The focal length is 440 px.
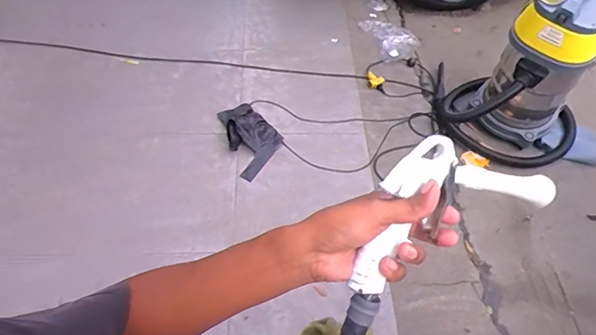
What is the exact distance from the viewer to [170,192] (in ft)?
5.929

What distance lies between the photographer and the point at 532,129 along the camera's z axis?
1.957 m

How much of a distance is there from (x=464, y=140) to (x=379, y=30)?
0.794 metres

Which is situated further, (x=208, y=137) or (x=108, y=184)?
(x=208, y=137)

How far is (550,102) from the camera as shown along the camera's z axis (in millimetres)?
1832

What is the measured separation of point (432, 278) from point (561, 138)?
3.181 feet

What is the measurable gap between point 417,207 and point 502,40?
2.318m

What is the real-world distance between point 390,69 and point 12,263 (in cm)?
188.3

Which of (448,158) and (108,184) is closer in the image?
(448,158)

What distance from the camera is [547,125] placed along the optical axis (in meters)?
1.962

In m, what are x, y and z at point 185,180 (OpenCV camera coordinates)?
(-0.477, 0.054, 1.853)

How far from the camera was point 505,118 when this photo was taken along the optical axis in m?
1.943

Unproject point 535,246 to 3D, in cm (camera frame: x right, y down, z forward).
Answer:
(95.5, 31.6, 175.7)

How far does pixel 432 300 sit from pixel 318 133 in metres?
0.862

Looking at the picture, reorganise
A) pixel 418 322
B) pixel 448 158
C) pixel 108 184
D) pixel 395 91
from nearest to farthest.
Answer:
pixel 448 158
pixel 418 322
pixel 108 184
pixel 395 91

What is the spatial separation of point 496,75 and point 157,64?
5.080ft

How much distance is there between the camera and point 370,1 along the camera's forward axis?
2.528 metres

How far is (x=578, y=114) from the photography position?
6.623ft

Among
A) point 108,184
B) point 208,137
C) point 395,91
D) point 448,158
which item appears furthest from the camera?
point 395,91

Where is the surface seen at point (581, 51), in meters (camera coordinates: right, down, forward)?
(1.038, -0.425, 1.602)

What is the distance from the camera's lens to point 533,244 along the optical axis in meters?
1.758

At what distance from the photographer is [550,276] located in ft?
5.543

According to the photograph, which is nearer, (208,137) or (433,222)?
(433,222)
